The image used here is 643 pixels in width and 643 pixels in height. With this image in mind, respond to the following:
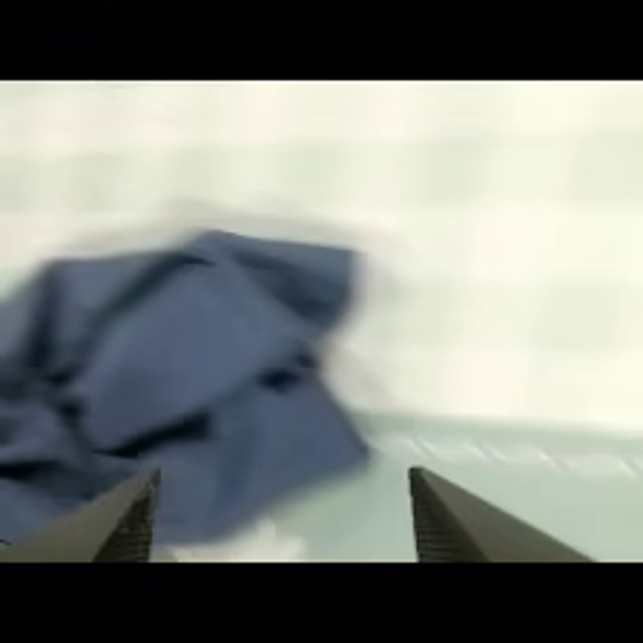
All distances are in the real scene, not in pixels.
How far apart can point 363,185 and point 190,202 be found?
4.60 inches

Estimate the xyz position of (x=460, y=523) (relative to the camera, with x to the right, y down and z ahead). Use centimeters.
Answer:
(4.3, 4.0, 15.6)

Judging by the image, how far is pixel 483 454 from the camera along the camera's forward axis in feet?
1.174

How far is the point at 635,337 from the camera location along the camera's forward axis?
0.321 meters

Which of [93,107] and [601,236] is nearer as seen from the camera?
[601,236]

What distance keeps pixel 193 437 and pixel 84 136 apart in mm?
224

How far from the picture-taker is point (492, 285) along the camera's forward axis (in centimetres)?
34.9

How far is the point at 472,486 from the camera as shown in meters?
0.362

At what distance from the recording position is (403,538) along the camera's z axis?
38.3 centimetres

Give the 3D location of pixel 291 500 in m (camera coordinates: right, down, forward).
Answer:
(0.008, 0.090, 0.410)

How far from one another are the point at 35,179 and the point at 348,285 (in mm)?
254

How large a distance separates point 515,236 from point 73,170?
303mm

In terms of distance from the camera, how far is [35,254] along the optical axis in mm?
485

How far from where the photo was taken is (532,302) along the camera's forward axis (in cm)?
34.1

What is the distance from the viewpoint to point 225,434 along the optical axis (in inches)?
16.10

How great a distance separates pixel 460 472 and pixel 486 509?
8.33 inches

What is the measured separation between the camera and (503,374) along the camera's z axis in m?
0.350

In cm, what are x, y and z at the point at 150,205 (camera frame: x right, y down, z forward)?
(-8.6, -10.2, 43.9)

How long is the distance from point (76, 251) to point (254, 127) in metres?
0.160

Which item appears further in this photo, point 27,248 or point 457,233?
point 27,248

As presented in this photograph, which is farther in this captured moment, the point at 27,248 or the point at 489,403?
the point at 27,248
